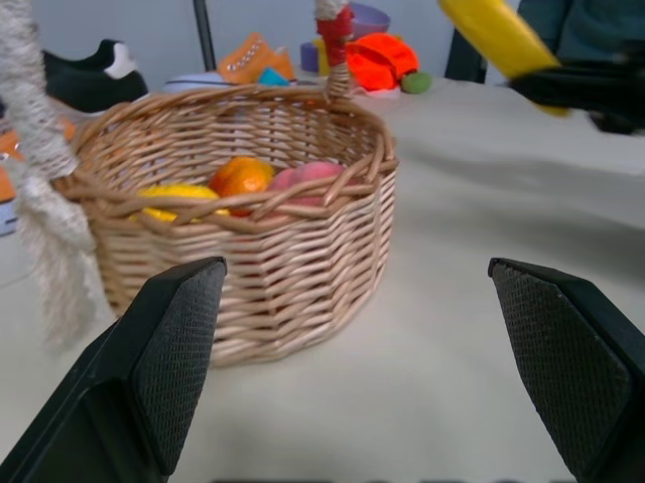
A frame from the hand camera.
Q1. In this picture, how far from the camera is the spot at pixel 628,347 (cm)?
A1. 6.0 cm

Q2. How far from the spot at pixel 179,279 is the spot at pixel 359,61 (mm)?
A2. 672 mm

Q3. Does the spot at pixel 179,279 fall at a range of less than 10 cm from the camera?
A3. yes

